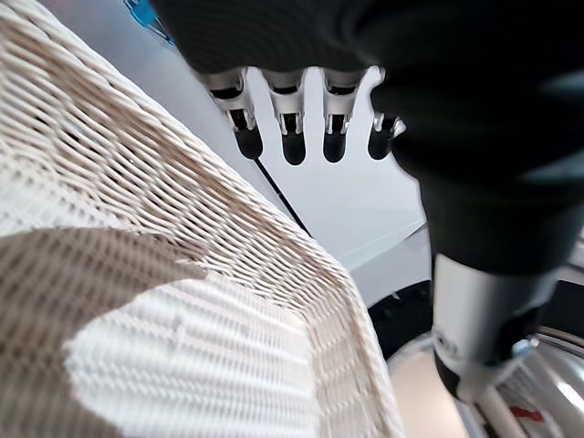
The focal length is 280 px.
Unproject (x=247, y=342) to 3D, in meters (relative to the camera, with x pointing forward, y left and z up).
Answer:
(0.214, 0.038, -0.080)

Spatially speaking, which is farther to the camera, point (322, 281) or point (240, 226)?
point (322, 281)

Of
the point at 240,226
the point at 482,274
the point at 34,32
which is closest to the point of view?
the point at 482,274

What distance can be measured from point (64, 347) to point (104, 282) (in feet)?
0.120

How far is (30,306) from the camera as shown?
0.400ft

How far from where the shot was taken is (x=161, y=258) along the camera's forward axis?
189mm

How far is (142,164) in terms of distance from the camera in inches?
6.78

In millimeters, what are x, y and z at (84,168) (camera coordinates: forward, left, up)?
(164, 123, 39)

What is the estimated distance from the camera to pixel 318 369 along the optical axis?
0.836 feet

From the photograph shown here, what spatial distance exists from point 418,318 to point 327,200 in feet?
2.315

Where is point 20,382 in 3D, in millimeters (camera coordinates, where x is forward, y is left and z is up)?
(107, 106, -56)

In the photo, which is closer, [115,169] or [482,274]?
[482,274]

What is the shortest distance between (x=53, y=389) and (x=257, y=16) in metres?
0.152

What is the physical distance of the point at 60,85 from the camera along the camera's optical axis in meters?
0.141

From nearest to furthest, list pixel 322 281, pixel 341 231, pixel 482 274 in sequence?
1. pixel 482 274
2. pixel 322 281
3. pixel 341 231

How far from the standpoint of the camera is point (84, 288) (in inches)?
5.62

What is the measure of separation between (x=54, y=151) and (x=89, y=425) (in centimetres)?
13.8

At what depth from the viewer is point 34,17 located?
4.67 inches

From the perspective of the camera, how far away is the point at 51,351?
12.0 cm

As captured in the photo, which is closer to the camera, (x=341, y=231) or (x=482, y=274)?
(x=482, y=274)

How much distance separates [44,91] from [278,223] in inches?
6.07

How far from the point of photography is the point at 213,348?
0.187m

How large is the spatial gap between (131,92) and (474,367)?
193mm
